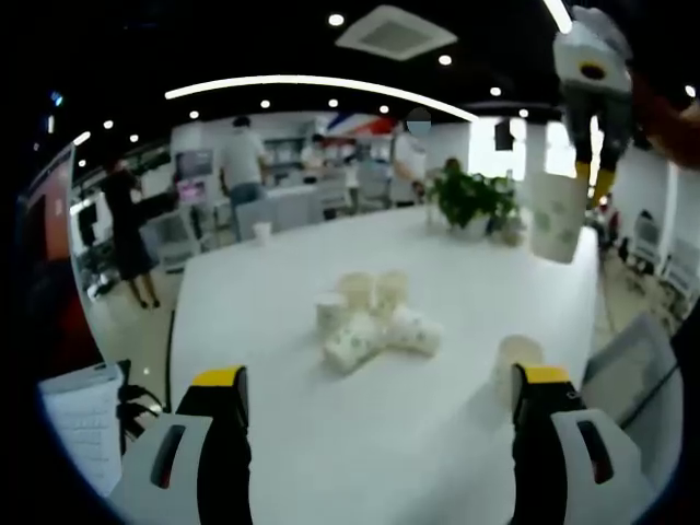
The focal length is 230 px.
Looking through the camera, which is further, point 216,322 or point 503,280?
point 503,280

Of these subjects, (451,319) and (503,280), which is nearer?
(451,319)

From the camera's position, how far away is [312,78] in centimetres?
264.8

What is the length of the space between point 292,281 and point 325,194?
8.402ft

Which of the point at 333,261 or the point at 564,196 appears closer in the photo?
the point at 564,196

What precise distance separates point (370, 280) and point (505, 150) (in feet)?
7.13

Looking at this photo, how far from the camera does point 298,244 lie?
2.984ft

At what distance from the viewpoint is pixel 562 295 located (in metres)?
0.51

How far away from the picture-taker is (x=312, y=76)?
2.65 metres

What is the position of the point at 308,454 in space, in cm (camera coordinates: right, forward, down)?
(-8.1, 21.5, 23.2)

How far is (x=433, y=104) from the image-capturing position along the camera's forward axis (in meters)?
3.99

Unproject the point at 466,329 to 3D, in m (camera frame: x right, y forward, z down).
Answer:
(0.186, 0.431, 0.122)

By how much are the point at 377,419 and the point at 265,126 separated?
17.464 feet

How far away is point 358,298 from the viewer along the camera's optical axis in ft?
1.41

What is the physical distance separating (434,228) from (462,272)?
1.559ft

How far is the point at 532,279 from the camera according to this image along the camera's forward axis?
0.60m

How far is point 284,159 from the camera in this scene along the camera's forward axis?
4346 mm

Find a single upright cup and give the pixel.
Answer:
(512, 360)
